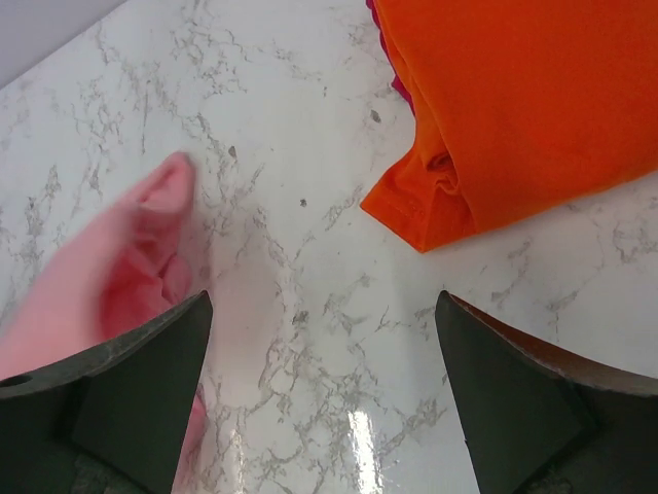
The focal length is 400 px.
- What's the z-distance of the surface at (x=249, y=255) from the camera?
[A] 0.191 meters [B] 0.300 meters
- [B]
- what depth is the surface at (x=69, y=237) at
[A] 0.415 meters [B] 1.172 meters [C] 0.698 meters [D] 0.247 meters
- [A]
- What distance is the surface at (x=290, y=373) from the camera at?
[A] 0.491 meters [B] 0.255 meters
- [B]
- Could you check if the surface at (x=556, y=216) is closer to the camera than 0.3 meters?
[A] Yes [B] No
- [A]
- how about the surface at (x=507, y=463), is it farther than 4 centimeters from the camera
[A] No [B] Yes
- [B]
